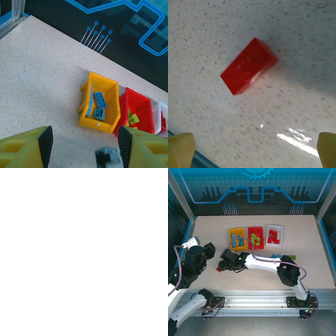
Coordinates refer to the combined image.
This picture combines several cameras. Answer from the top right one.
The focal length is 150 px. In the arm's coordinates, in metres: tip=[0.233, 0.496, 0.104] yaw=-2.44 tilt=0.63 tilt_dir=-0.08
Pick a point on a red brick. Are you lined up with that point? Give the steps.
Red brick: pixel (249, 65)
Spot straight below the gripper: (291, 112)
Offset right in the picture ≈ -0.040 m
Offset up in the picture ≈ 0.052 m
Picture right, in the arm's axes = (cos(yaw), sin(yaw)) = (cos(-2.44), sin(-2.44)) = (-0.764, -0.645)
Picture up, in the arm's axes = (-sin(yaw), cos(yaw)) = (0.645, -0.764)
Move = offset right * picture right + offset up * picture up = -0.040 * (-0.764, -0.645) + 0.052 * (0.645, -0.764) = (0.064, -0.014) m
Target = tip + move = (0.233, 0.496) + (0.064, -0.014) = (0.297, 0.482) m
Distance to move = sqrt(0.064^2 + (-0.014)^2) = 0.066 m
Lined up (within 0.02 m)? 0.066 >= 0.02, so no
